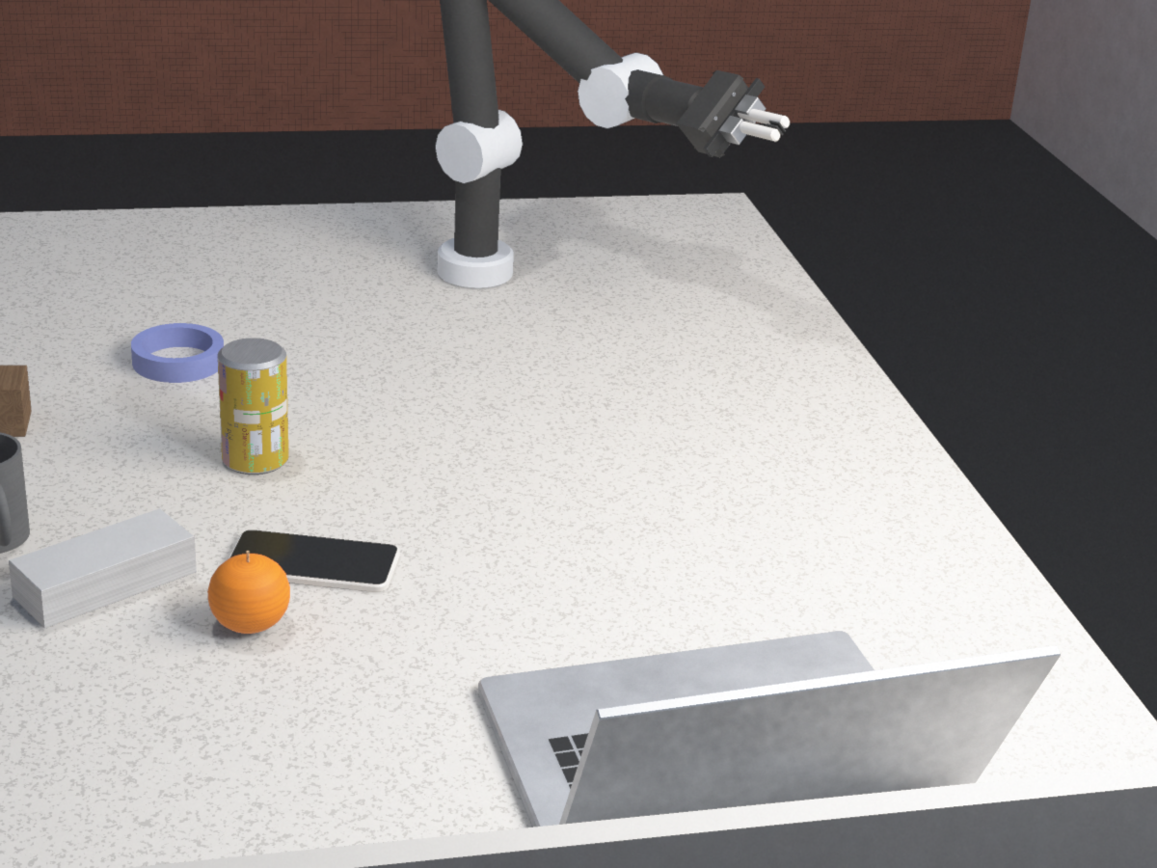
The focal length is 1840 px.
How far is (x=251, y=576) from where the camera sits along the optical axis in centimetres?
154.3

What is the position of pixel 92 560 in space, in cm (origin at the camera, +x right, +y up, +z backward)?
(-42.1, -11.0, -159.0)

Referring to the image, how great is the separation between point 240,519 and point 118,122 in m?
3.712

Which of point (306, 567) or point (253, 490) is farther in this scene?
point (253, 490)

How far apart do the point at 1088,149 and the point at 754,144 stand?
958 millimetres

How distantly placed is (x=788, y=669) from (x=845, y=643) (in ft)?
0.224

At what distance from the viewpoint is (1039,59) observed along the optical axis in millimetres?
5546

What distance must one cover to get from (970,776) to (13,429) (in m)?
1.011

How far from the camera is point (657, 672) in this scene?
1.538 m

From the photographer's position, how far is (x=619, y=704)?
4.909 feet

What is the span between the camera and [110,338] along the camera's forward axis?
205.7 centimetres

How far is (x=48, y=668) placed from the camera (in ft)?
4.972

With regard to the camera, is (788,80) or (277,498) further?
(788,80)

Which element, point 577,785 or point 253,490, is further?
point 253,490

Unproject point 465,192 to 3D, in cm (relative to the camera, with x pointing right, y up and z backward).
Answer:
(-13.5, 28.8, -218.9)

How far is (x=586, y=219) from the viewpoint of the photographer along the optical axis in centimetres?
244.6

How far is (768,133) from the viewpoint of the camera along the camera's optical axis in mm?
1935
